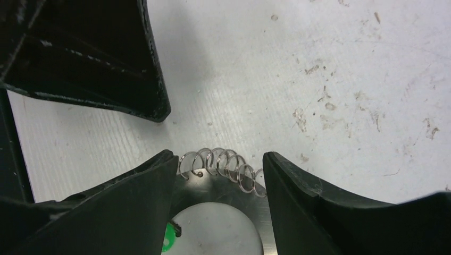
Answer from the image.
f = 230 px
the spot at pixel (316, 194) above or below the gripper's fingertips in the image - below
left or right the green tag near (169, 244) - left
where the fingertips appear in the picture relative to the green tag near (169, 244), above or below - above
